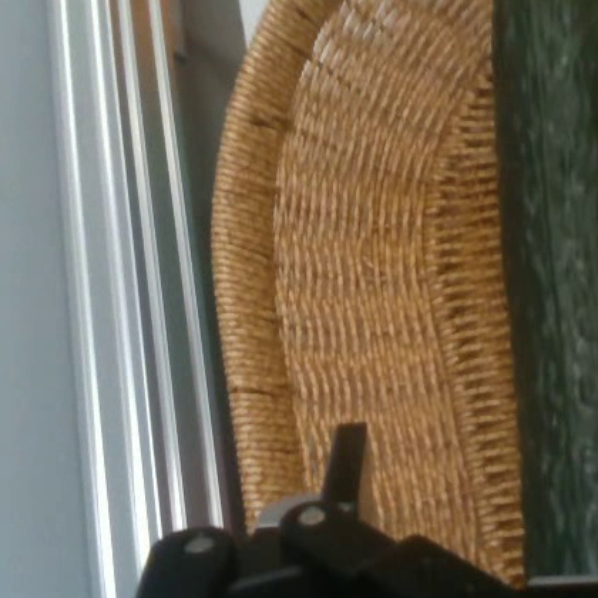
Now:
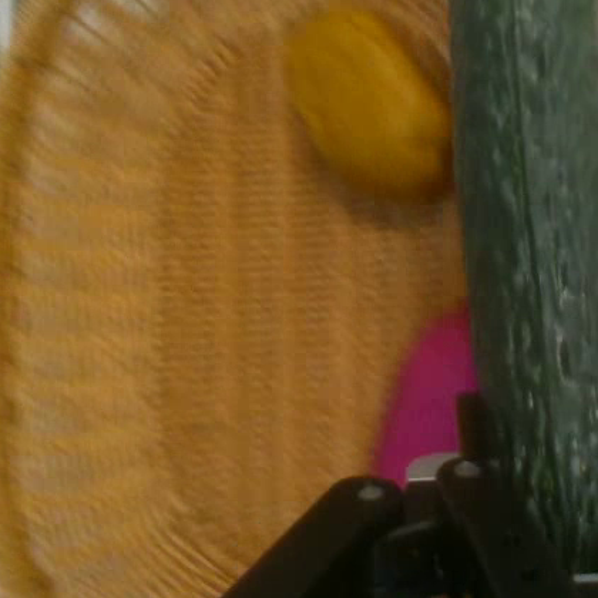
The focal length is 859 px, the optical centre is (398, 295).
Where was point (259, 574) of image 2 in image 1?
on the gripper
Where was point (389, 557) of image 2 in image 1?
moved
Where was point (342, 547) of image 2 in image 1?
on the gripper
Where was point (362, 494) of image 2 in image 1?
on the gripper
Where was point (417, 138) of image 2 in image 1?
out of view
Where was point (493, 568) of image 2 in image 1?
on the gripper
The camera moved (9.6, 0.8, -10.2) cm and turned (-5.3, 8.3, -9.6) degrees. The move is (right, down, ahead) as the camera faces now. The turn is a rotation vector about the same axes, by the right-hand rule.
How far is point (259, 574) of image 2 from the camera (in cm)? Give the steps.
Match in image 1: it moves with the camera, so can't triangulate
Estimated depth ≈ 11.3 cm
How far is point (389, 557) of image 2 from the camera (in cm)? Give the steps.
Match in image 1: it moved, so can't triangulate
Estimated depth ≈ 13.1 cm
